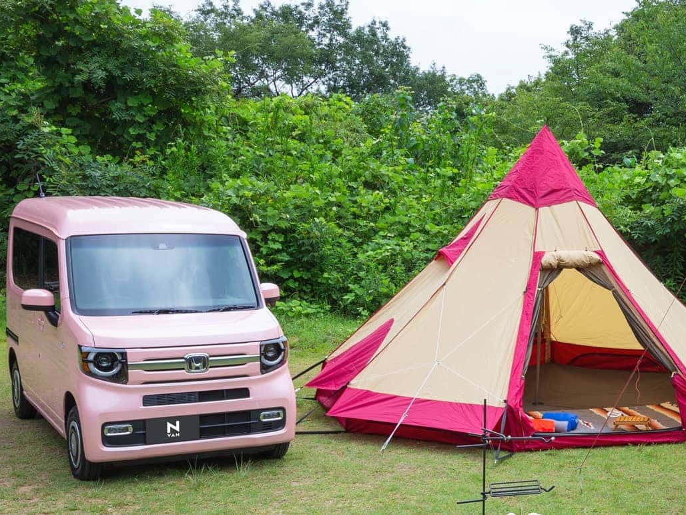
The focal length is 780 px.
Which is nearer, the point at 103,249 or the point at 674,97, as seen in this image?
the point at 103,249

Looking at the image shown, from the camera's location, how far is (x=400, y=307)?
767 cm

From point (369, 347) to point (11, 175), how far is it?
945 cm

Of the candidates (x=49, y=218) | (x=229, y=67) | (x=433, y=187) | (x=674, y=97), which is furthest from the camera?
(x=229, y=67)

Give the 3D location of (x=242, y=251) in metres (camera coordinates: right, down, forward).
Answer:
(-0.83, -0.05, 6.41)

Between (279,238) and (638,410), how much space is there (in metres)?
6.83

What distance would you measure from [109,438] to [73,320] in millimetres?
895

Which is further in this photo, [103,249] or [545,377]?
[545,377]

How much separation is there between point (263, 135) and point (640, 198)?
7472mm

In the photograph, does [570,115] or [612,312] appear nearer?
[612,312]

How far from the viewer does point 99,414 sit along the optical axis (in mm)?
5220

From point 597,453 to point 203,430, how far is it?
3134 millimetres

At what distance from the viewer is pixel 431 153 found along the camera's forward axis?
15916mm

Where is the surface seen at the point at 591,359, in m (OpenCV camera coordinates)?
(3.06, 1.26, 9.56)

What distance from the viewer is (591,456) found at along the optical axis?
6137mm

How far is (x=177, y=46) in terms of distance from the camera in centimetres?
1438

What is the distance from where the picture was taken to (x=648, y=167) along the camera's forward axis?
12.9 meters

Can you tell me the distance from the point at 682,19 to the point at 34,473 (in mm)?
22054

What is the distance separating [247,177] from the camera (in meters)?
14.0

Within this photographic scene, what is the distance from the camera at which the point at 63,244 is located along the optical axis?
5.97 metres

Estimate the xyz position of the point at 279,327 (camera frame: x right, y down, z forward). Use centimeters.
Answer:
(-49, 54, 595)

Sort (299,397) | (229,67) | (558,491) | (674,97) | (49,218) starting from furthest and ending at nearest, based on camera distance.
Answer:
(229,67) > (674,97) > (299,397) > (49,218) > (558,491)

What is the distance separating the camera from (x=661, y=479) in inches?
220
